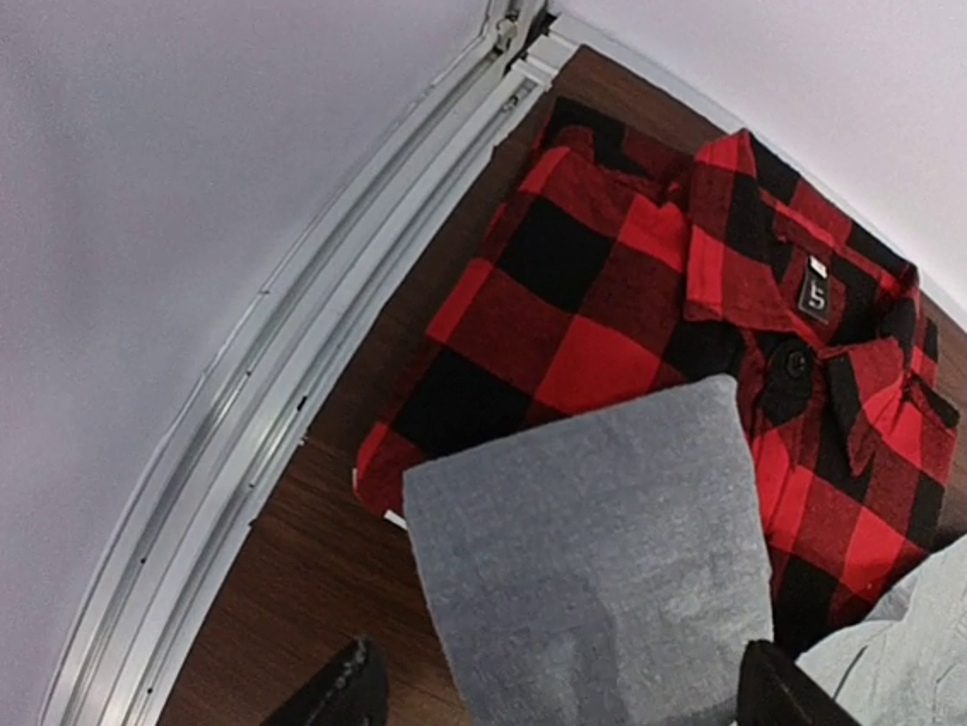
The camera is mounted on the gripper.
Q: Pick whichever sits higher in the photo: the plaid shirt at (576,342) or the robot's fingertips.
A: the plaid shirt at (576,342)
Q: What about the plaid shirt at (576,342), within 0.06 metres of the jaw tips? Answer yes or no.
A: no
